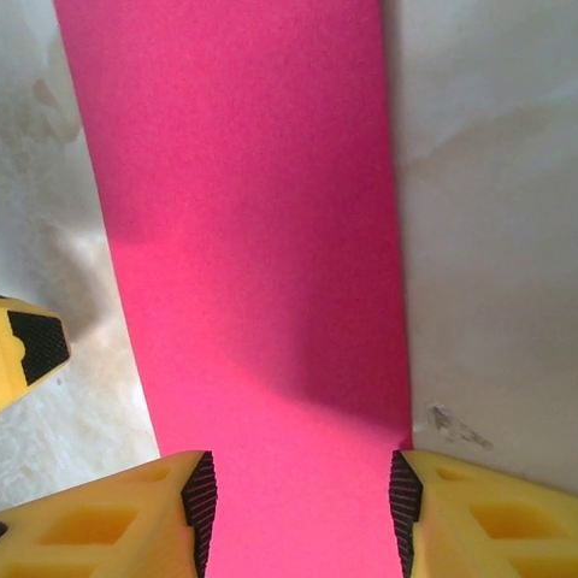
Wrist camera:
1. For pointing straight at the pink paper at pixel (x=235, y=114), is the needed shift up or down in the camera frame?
Up.
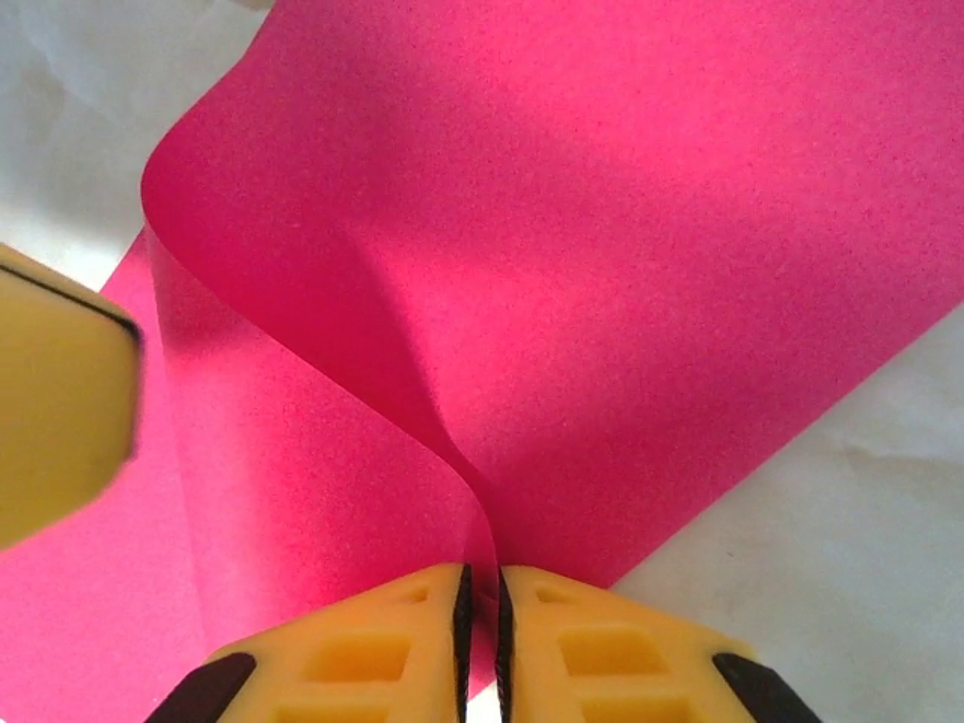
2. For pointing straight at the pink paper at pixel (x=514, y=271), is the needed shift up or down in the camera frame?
Up.
